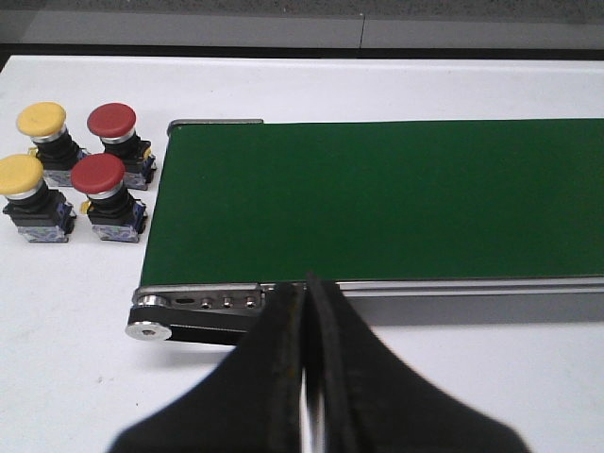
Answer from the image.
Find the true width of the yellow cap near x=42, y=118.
36 millimetres
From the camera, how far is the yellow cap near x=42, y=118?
379 millimetres
